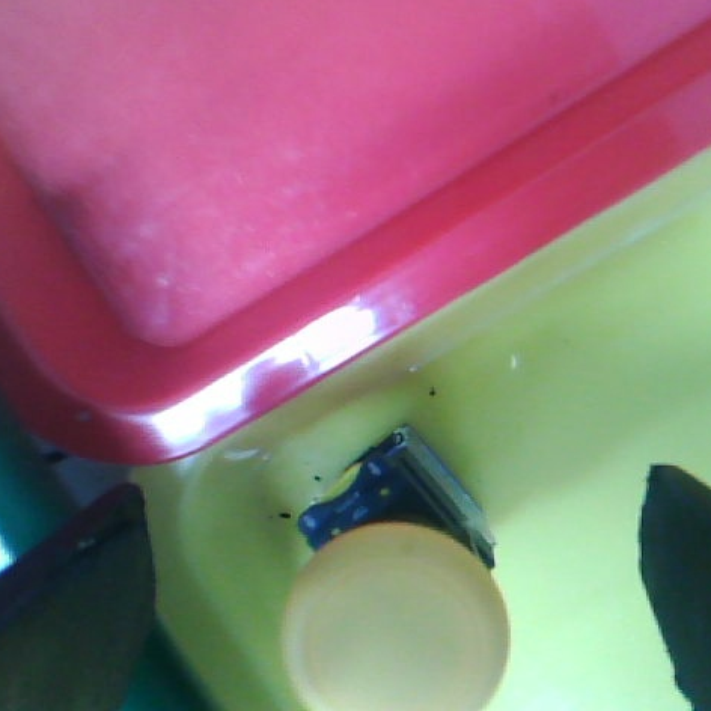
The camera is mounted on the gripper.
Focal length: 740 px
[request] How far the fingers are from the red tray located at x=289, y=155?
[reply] 11 cm.
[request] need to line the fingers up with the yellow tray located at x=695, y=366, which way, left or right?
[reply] Right.
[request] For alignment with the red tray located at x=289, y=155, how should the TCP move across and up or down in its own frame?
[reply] Left: 3 cm, up: 5 cm.
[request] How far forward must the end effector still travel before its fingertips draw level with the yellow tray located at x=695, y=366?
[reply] 7 cm.
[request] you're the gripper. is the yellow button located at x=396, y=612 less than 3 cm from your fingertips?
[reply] Yes.
